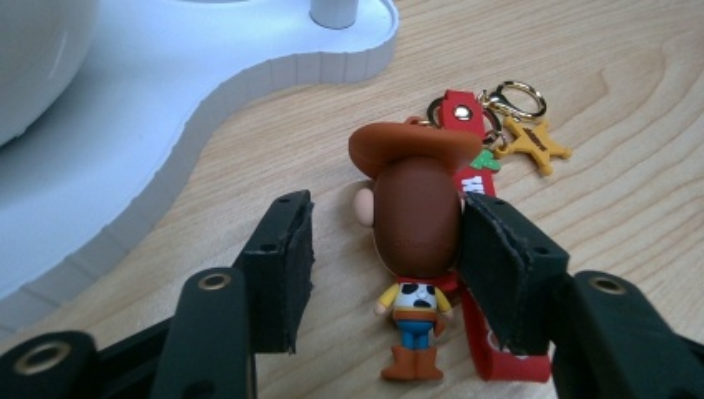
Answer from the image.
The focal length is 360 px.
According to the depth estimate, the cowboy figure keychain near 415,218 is 0.087 meters from the camera.
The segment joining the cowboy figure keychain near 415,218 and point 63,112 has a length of 0.114 meters.
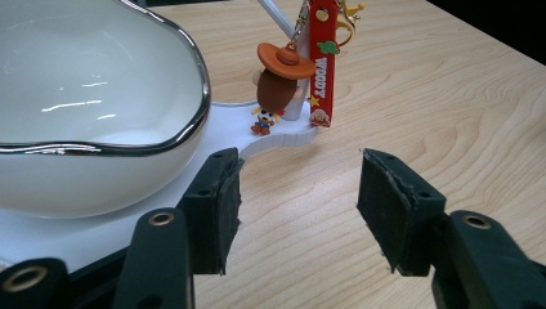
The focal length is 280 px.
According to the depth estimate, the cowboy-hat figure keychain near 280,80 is 0.186 meters from the camera.
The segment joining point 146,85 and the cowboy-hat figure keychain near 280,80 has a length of 0.100 meters.
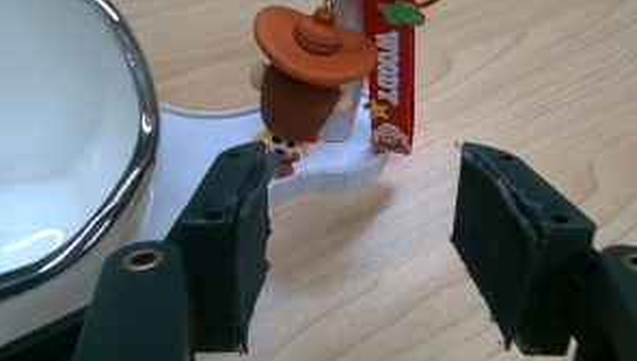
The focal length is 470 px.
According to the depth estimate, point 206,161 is 0.200 meters from the camera.
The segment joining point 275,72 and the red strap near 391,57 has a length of 0.043 meters.
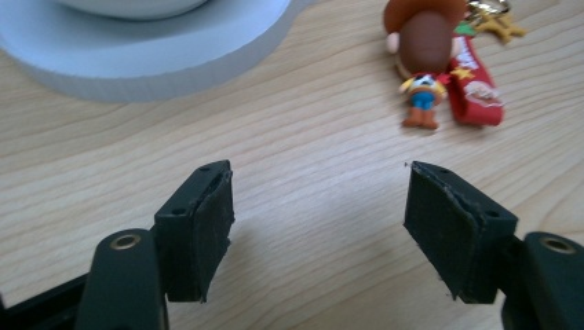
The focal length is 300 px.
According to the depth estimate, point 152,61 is 0.142 meters from the camera.
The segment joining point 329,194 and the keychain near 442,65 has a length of 0.086 meters.
